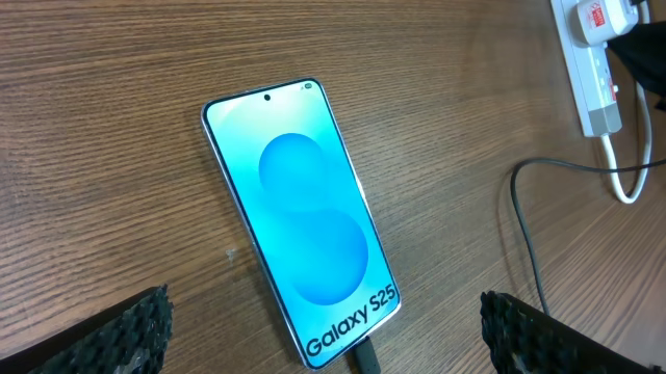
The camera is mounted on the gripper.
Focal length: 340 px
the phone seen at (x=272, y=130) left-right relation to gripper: left
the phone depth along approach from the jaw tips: 0.10m
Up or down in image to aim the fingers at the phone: up
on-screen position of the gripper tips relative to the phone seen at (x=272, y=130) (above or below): below
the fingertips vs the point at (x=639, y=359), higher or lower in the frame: higher
